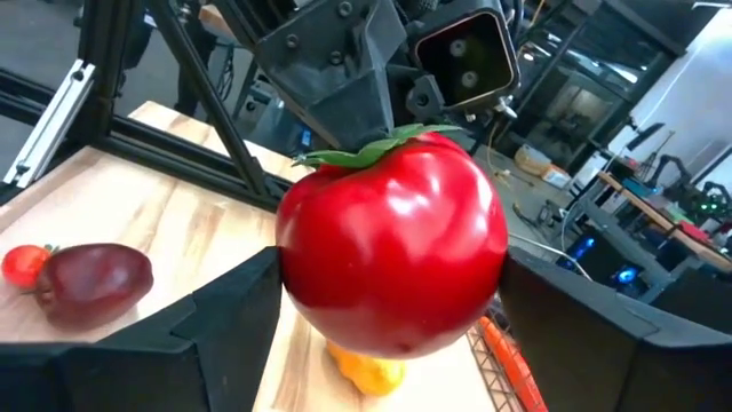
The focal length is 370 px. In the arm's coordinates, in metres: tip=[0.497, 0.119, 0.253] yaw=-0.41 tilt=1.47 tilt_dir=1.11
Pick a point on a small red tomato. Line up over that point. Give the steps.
Small red tomato: at (24, 261)
Spot straight below the gripper: below the picture
Offset right in the picture ≈ -0.202 m
Offset up in the picture ≈ 0.149 m
Picture right, in the arm's axes = (cos(yaw), sin(yaw)) = (cos(-0.41), sin(-0.41)) = (0.917, -0.399)
Picture up, in the arm's axes = (-sin(yaw), cos(yaw)) = (0.399, 0.917)
Move = offset right · picture right + offset up · picture up = -0.202 · (0.917, -0.399) + 0.149 · (0.399, 0.917) = (-0.126, 0.217) m
Goal = tip + move = (0.497, 0.119) + (-0.126, 0.217) = (0.371, 0.336) m
Distance to move = √((-0.126)² + 0.217²) = 0.251 m
Already lined up (within 0.02 m)? 0.251 ≥ 0.02, so no
